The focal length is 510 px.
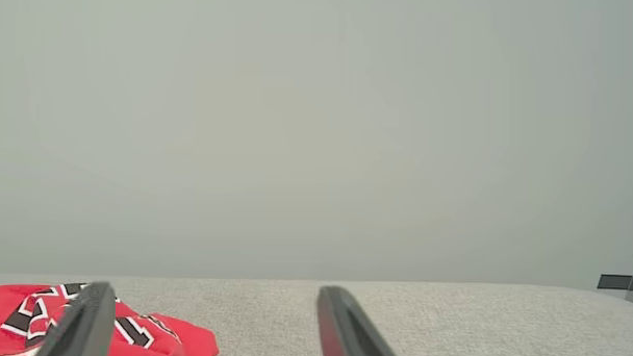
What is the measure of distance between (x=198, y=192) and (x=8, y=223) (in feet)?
0.970

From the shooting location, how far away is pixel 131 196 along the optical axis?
25.83 inches

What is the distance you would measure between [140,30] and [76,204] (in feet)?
0.818

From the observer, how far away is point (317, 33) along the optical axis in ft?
1.978

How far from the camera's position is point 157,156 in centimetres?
64.1

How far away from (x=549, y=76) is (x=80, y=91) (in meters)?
0.533

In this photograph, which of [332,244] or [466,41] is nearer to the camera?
[466,41]

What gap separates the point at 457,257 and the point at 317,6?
34.9cm

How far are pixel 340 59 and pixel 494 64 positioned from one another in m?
0.159

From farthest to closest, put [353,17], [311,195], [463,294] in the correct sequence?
1. [311,195]
2. [353,17]
3. [463,294]

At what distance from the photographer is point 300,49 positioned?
607mm

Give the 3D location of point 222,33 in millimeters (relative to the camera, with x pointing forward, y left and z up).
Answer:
(600, 108, 164)

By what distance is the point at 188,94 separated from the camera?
61.8cm

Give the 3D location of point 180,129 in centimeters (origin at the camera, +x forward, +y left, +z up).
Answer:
(63.1, 16.8, 6.2)

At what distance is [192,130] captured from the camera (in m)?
0.632

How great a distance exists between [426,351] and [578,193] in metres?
0.369

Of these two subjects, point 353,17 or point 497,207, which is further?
point 497,207

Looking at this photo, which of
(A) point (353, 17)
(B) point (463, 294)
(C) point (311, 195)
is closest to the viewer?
(B) point (463, 294)

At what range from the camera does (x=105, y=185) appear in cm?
65.1

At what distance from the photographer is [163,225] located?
669 mm

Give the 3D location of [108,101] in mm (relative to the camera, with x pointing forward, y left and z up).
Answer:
(619, 257, 99)

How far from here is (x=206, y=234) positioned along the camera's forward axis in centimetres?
67.4

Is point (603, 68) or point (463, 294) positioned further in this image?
point (603, 68)
